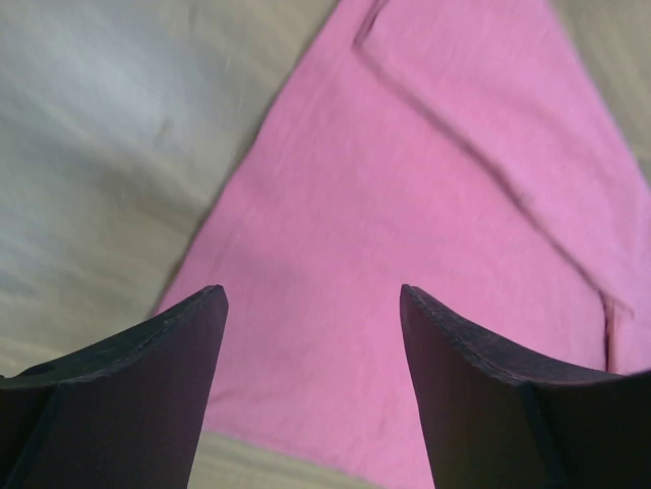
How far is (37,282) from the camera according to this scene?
18.9 centimetres

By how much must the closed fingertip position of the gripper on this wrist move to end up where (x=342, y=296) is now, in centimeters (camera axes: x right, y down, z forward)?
(1.5, 1.5, 12.0)

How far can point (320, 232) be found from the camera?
0.252 metres

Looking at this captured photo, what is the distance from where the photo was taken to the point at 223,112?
8.30 inches

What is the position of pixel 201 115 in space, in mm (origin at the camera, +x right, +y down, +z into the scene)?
(-66, -70, 206)

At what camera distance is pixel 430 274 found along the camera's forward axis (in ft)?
0.988

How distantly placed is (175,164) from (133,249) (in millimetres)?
49

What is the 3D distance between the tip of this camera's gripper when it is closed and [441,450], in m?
0.069

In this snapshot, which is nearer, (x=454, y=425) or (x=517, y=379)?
(x=517, y=379)

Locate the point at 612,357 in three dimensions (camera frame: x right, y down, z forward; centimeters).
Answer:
(32.8, 12.3, 45.4)

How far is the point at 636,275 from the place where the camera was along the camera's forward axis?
1.436ft

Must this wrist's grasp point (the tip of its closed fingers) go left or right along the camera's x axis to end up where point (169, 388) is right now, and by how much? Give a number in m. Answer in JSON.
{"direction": "left", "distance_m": 0.034}

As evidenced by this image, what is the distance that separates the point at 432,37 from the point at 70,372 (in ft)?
0.890

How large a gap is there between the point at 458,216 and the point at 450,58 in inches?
4.35

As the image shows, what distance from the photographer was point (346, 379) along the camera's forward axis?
28.7 cm

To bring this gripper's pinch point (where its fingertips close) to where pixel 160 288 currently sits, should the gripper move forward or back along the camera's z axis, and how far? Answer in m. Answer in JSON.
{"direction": "forward", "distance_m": 0.066}

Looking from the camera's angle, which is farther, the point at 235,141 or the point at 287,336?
the point at 287,336

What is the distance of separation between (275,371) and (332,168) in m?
0.135

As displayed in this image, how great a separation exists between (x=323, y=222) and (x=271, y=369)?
0.330 ft

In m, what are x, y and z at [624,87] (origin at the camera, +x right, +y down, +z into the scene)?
(0.271, -0.149, 0.360)

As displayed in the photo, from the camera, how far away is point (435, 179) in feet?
0.932

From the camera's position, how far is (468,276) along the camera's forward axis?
1.049 ft

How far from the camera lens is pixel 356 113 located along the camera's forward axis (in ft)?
0.805

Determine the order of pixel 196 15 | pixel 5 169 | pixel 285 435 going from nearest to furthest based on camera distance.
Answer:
pixel 5 169 → pixel 196 15 → pixel 285 435

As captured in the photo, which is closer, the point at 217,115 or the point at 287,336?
the point at 217,115

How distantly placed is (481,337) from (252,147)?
17.0cm

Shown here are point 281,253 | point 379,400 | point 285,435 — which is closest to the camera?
point 281,253
